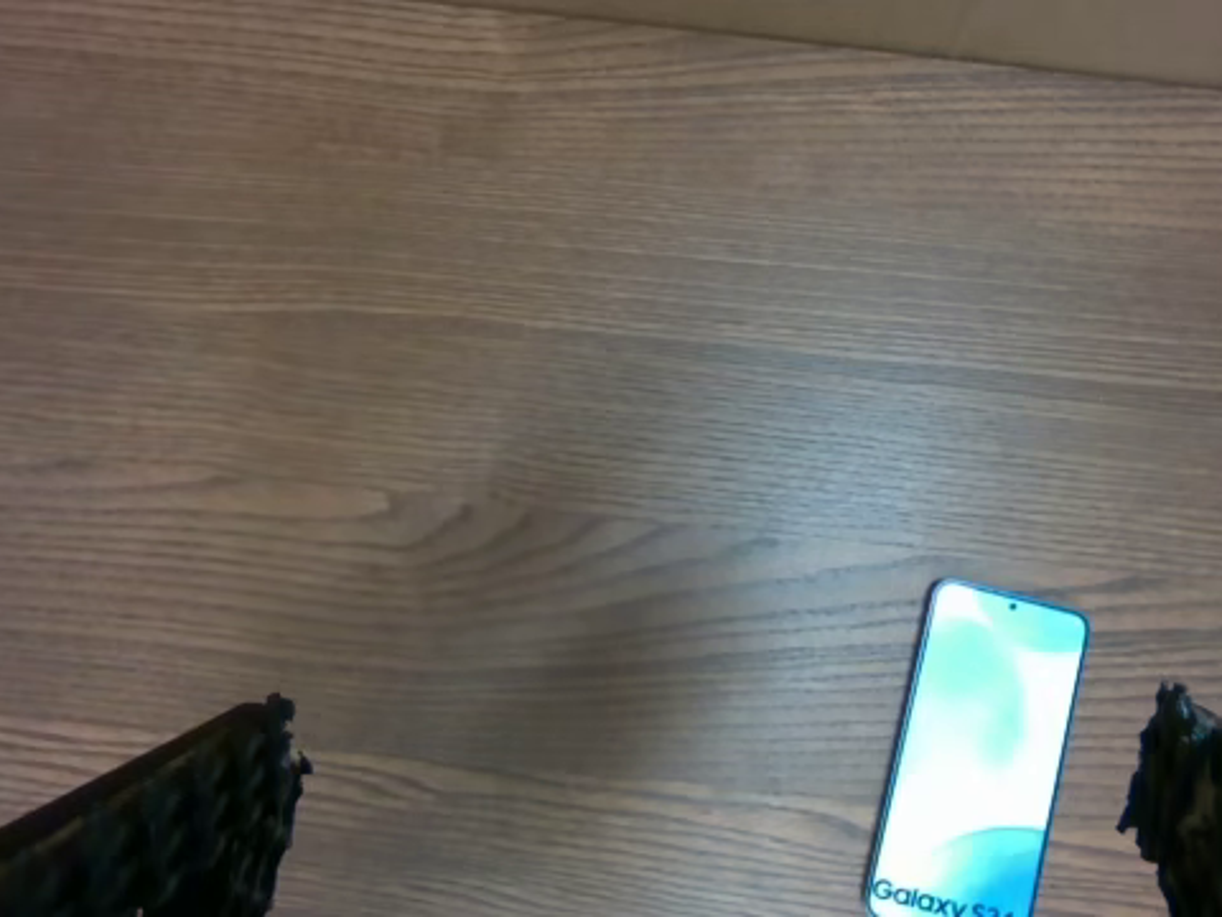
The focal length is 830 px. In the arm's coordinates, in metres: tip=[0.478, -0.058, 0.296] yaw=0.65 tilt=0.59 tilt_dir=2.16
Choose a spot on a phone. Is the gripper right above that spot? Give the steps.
Phone: pixel (961, 839)
Where the gripper would land: (660, 613)
Offset right in the image ~ 0.138 m
Offset up in the image ~ -0.100 m
Image right, in the arm's axes = (cos(yaw), sin(yaw)) = (cos(0.65), sin(0.65)) = (0.796, 0.605)
Image up, in the arm's axes = (-sin(yaw), cos(yaw)) = (-0.605, 0.796)
Move = offset right * image right + offset up * image up = 0.138 * (0.796, 0.605) + (-0.100) * (-0.605, 0.796) = (0.170, 0.004) m
New position = tip + move = (0.478, -0.058) + (0.170, 0.004) = (0.648, -0.054) m
Distance to move = sqrt(0.170**2 + 0.004**2) = 0.170 m
Lined up (within 0.02 m)? 0.170 >= 0.02, so no
